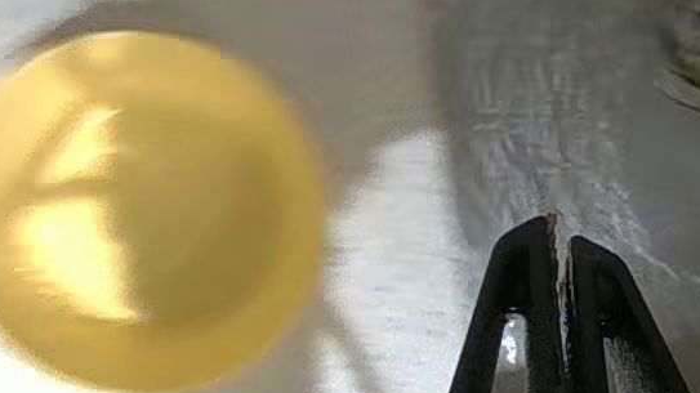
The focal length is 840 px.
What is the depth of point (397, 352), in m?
0.348
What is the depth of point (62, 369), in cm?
27.6
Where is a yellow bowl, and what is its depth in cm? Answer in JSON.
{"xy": [133, 177], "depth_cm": 31.8}
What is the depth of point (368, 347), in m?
0.345
